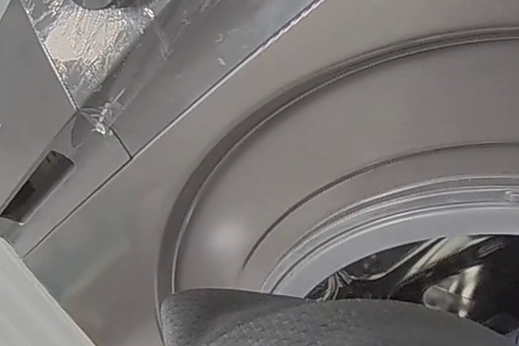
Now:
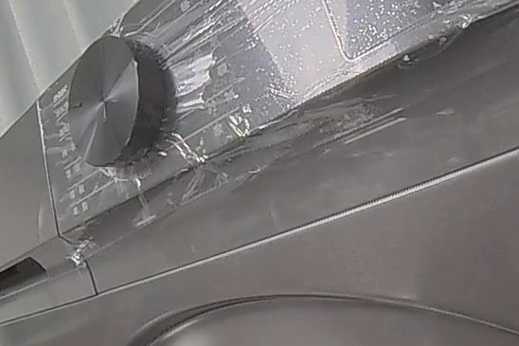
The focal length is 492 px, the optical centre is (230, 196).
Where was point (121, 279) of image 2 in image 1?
[154, 128]
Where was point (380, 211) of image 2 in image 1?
out of view
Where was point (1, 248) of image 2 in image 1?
[19, 157]
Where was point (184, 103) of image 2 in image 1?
out of view
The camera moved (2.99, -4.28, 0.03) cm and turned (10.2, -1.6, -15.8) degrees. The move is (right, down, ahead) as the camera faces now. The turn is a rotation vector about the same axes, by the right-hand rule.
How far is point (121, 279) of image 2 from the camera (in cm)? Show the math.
Same point in image 1: (154, 128)
Lens distortion: small
With the camera's turn undone = (154, 128) rotated by (-10.2, 1.6, 15.8) degrees = (178, 199)
Disparity in y = 199 - 279 = -80 px
Pixels from centre = 199 - 196 = 3 px
Depth = (focal length * move down - pixels from centre * move ahead) / disparity = (492 * (-4.28) - 3 * 0.03) / (-80) = (-2105.76 - 0.09) / (-80) = -2105.85 / (-80) = 26.3 cm
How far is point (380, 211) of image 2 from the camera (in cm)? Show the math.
Same point in image 1: out of view, so can't triangulate
Depth by eye: about 16.4 cm
